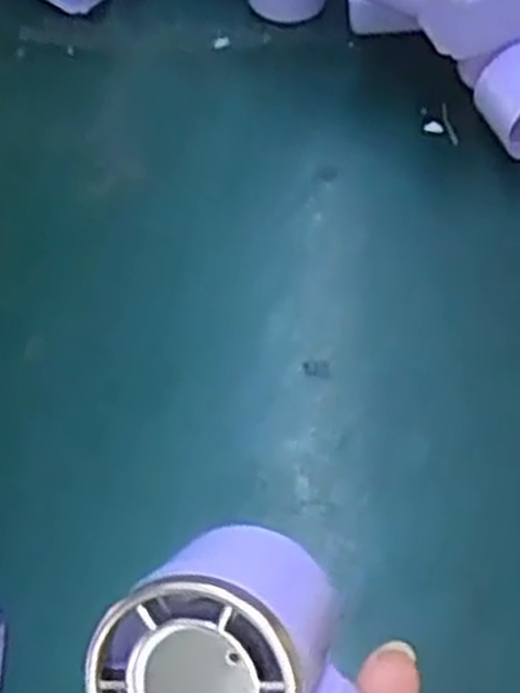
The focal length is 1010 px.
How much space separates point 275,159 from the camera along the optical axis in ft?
1.51

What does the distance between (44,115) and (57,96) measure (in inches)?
0.50

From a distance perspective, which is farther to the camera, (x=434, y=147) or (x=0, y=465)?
(x=434, y=147)

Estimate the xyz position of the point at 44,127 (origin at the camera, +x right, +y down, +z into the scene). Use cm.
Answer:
(-9.6, -9.7, 46.9)

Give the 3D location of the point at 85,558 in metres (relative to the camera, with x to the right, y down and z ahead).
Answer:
(-0.062, 0.075, 0.358)

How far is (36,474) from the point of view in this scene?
37.4cm

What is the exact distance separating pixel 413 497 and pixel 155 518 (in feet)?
0.31

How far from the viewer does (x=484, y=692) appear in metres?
0.33

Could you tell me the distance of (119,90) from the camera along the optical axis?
19.00 inches

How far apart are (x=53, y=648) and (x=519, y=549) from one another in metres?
0.17

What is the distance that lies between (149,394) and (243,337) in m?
0.05

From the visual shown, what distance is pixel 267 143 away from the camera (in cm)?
46.5

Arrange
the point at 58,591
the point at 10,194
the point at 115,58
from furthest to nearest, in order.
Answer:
the point at 115,58 > the point at 10,194 > the point at 58,591

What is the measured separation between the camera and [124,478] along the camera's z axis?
1.221 ft

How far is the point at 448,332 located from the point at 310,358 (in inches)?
2.26

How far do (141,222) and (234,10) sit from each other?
0.14 meters

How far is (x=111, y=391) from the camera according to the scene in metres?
0.39

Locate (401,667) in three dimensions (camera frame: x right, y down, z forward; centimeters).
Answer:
(3.0, 6.8, 21.0)

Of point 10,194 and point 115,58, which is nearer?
point 10,194

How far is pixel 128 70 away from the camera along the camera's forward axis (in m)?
0.49

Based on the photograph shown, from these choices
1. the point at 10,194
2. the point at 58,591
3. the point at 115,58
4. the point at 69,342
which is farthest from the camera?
the point at 115,58

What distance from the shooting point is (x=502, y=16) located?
418 millimetres
